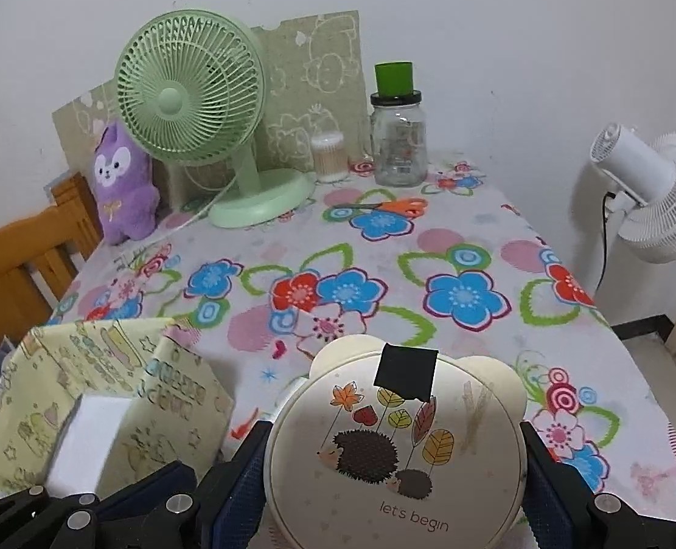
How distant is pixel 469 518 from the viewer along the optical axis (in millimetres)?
73

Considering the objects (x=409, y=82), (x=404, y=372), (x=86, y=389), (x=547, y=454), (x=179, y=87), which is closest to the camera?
(x=547, y=454)

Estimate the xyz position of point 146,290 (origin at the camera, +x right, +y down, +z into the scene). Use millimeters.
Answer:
(-251, 13, 445)

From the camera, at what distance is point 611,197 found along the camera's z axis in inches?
21.75

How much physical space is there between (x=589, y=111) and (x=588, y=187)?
0.18 meters

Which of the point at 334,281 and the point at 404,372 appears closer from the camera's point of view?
the point at 404,372

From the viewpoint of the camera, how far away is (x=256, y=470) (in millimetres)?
91

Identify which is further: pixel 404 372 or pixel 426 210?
pixel 426 210

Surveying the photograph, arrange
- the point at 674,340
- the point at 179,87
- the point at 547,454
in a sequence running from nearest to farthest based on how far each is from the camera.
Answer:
the point at 547,454 < the point at 179,87 < the point at 674,340

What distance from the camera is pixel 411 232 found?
437 millimetres

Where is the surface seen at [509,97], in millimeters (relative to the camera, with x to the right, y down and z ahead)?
(301, -344, 592)

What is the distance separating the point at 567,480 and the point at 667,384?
4.423 ft

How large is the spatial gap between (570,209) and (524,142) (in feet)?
0.70

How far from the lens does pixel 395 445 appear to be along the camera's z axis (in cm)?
9.3

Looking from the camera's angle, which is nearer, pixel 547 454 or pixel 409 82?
pixel 547 454

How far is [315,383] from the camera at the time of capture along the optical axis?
0.11 meters

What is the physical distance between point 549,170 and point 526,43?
0.917ft

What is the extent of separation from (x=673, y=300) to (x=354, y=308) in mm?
1282

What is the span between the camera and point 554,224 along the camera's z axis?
0.76m

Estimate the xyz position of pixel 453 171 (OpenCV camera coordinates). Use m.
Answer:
(0.181, -0.171, 0.571)

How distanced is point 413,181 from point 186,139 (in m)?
0.32

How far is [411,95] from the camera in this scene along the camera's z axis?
0.47 metres

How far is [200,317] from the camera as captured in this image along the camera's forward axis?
1.254 feet
